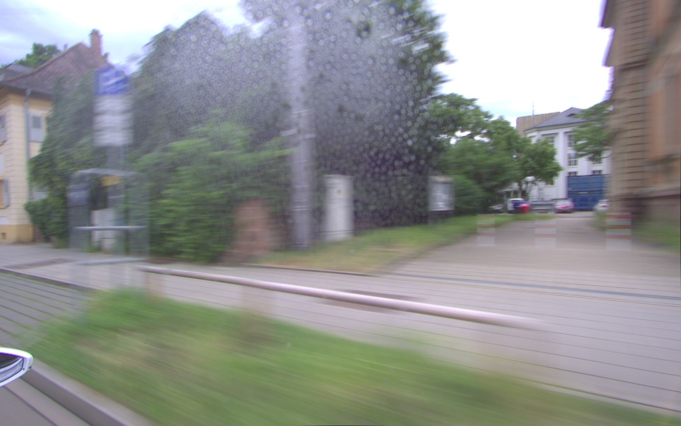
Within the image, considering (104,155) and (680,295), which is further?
(104,155)

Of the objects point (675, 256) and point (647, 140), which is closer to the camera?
point (675, 256)

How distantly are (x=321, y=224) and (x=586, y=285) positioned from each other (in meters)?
7.10

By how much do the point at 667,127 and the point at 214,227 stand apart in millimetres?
15053

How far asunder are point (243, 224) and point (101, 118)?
3997 millimetres

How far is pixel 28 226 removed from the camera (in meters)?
17.8

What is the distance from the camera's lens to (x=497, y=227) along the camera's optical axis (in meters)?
19.8

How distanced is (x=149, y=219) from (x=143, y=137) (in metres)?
3.13

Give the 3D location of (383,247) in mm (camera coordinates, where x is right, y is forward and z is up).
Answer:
(1177, 9558, -741)

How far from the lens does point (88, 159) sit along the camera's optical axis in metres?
11.1

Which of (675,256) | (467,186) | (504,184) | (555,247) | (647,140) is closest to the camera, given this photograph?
(675,256)

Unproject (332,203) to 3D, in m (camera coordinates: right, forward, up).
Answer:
(-0.28, 10.76, 0.49)

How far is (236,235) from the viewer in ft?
29.5

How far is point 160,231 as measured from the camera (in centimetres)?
1034

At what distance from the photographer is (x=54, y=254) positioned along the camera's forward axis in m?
11.8

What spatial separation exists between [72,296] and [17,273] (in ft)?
13.1

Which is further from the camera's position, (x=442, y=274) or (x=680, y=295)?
(x=442, y=274)

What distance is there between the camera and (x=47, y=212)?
15.1m

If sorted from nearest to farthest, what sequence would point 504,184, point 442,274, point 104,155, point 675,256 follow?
1. point 442,274
2. point 675,256
3. point 104,155
4. point 504,184

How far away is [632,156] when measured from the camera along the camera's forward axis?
14.1m

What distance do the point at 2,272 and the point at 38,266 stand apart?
83 cm

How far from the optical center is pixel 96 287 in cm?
665

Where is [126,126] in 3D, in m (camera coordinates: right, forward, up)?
(-3.34, 5.44, 1.39)
